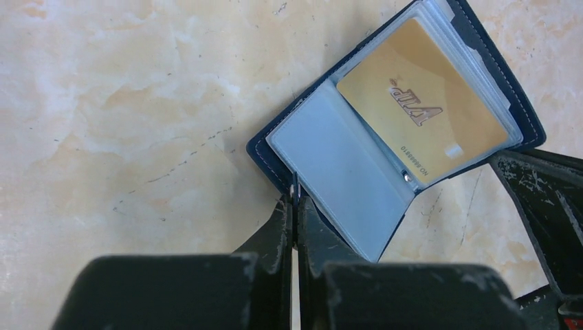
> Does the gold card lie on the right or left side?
Right.
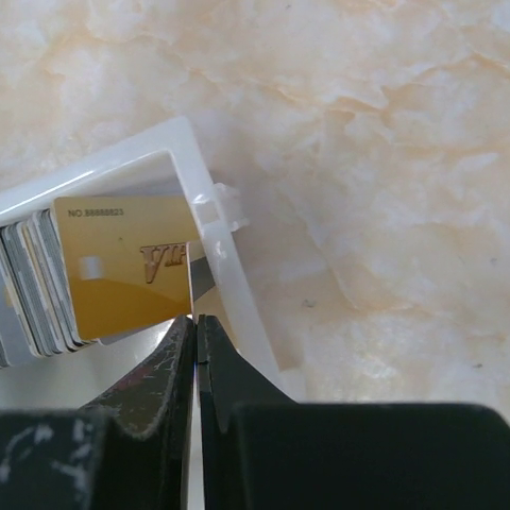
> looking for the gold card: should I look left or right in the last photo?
Left.
